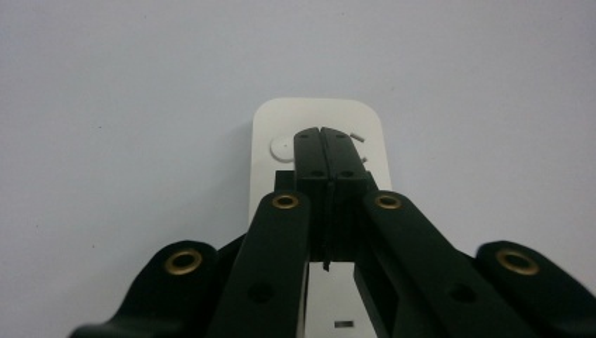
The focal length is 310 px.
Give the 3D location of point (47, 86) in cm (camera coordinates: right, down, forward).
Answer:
(-16.6, -5.5, 20.0)

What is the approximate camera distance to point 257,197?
14.6cm

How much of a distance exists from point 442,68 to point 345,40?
0.077 meters

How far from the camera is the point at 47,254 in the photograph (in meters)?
0.154

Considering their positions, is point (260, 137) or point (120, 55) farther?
point (120, 55)

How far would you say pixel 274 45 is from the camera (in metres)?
0.229

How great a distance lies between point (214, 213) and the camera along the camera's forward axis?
167 mm

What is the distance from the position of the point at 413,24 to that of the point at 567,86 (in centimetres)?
12.4

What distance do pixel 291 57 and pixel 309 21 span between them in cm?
4.2

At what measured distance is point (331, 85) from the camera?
0.216 meters

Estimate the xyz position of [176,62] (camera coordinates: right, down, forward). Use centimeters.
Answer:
(-8.7, -7.6, 21.7)

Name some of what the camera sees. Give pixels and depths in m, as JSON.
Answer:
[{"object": "strip", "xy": [316, 117], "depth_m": 0.166}, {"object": "round button", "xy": [281, 148], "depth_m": 0.155}]

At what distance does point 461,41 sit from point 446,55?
0.024 metres

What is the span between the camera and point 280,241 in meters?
0.064

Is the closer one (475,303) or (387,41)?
(475,303)

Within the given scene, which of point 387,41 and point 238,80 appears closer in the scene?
point 238,80

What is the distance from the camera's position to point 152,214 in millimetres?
165

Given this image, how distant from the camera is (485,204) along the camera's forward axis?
18.3 cm
